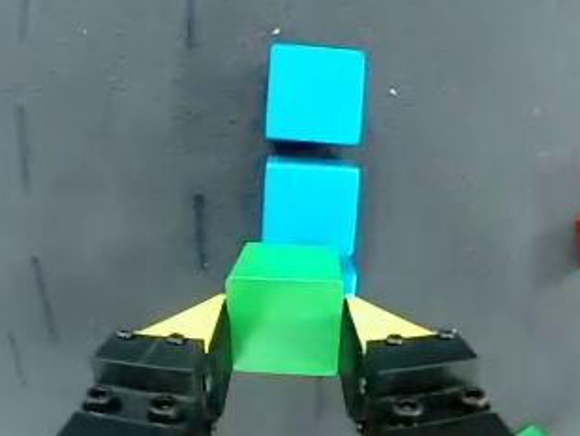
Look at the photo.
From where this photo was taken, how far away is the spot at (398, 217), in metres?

Approximately 0.157 metres.

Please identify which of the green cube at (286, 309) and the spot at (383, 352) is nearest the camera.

That's the spot at (383, 352).

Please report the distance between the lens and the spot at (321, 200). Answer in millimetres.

I'd estimate 126 millimetres.

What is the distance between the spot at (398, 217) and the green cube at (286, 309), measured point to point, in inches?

roughly 2.9 inches

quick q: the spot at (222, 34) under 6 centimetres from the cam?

No

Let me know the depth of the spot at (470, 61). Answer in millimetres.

I'd say 144 millimetres.

